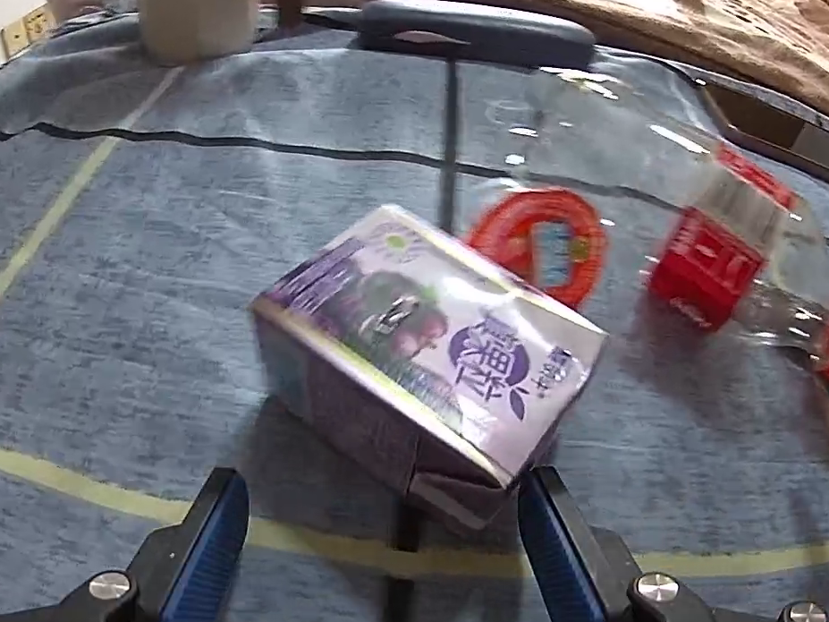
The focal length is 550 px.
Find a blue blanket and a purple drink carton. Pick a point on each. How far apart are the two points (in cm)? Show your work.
Blue blanket: at (22, 367), depth ≈ 14.7 cm
Purple drink carton: at (435, 367), depth ≈ 11.4 cm
Difference across the image ≈ 12.3 cm
Depth difference = 14.7 − 11.4 = 3.3 cm
Distance = √(difference across the image² + depth difference²) = √(12.3² + 3.3²) = 12.7 cm
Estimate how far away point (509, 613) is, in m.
0.115
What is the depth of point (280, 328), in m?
0.120
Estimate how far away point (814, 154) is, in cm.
27.5
